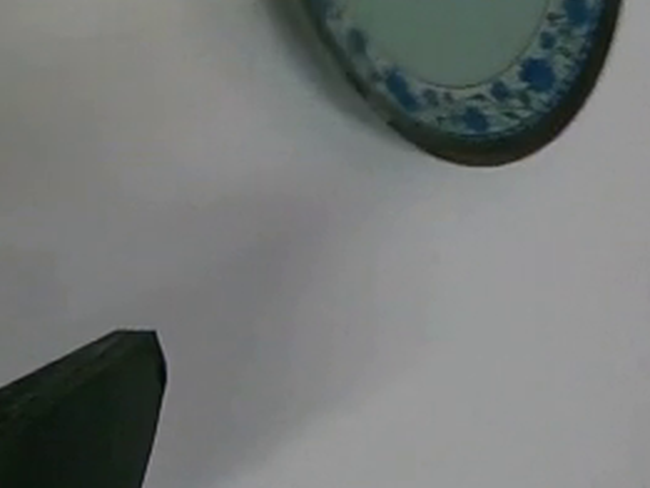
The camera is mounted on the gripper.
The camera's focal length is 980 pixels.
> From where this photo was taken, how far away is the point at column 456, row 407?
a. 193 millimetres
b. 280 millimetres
b
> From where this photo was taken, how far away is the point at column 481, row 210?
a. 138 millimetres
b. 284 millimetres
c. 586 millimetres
b
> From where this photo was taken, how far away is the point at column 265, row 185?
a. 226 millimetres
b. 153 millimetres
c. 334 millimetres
a
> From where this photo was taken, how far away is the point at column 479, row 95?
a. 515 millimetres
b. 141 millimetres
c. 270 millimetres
c
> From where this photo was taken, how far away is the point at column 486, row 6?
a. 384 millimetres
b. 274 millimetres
b
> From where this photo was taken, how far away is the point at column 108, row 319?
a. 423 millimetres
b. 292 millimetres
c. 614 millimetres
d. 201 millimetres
d
